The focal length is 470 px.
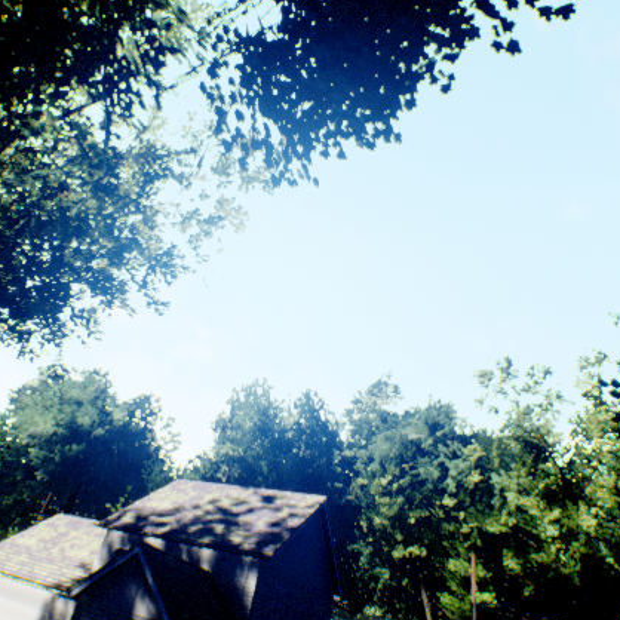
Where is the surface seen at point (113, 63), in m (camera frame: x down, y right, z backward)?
(-5.34, -4.26, -9.82)

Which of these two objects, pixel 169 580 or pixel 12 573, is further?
pixel 12 573

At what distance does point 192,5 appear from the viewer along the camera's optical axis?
12929 millimetres

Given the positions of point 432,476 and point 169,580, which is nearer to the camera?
point 169,580

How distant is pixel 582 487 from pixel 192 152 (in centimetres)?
2852

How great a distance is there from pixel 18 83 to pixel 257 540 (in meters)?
21.9

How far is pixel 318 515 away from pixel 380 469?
1462 inches

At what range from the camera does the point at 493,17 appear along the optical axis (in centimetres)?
651

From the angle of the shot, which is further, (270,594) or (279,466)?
(279,466)

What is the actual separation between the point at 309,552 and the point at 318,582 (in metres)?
2.26

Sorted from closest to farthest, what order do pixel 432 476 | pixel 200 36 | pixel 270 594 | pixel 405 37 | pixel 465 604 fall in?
1. pixel 405 37
2. pixel 200 36
3. pixel 270 594
4. pixel 465 604
5. pixel 432 476

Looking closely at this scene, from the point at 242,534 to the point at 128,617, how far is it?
7.32m

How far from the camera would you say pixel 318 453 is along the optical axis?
227 feet

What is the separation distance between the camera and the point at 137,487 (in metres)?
76.2

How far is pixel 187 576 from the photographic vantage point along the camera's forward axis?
20854 mm

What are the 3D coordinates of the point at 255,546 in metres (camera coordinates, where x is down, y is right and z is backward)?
(11.49, -2.71, -23.47)

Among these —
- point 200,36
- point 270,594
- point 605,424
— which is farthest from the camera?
point 605,424

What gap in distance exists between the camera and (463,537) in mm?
53299

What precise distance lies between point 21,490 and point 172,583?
240 feet

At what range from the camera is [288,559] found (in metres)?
25.4

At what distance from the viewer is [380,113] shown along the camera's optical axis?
360 inches

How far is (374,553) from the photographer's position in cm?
6275

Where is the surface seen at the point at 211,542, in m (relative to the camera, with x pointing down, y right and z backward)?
(11.68, -5.05, -24.17)
